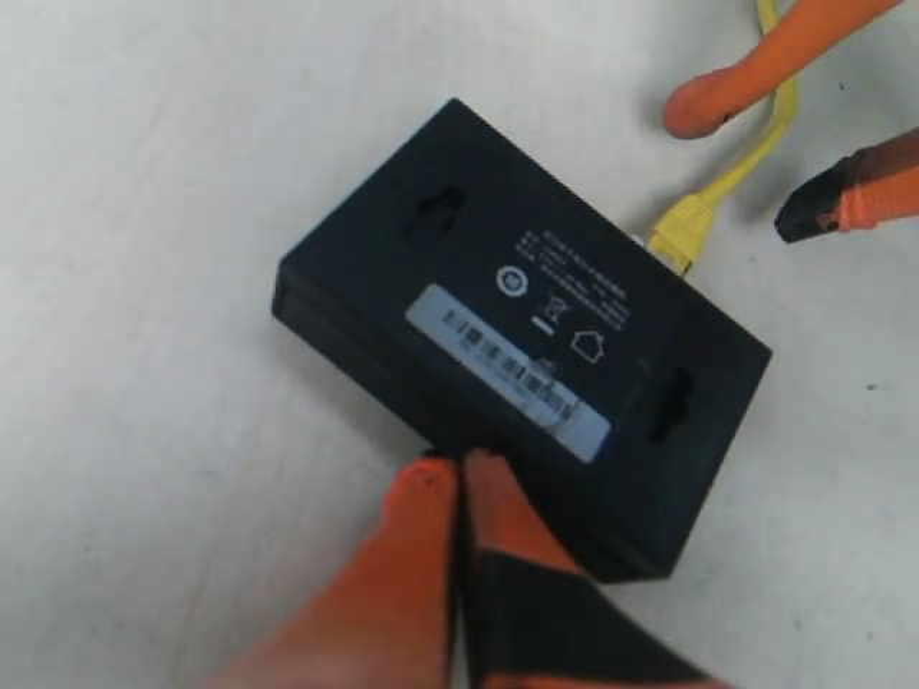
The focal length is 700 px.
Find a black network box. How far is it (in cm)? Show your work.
Location: (464, 286)
Edges: (352, 195), (710, 486)
Apparent size = sqrt((710 - 352)**2 + (486 - 195)**2) = 461 px
Actual size ~ 7.8 cm
Distance = focal length * actual size / apparent size = 700 * 7.8 / 461 = 11.8 cm
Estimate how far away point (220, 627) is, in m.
0.12
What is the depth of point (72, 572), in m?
0.11
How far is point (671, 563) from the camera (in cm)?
11.4
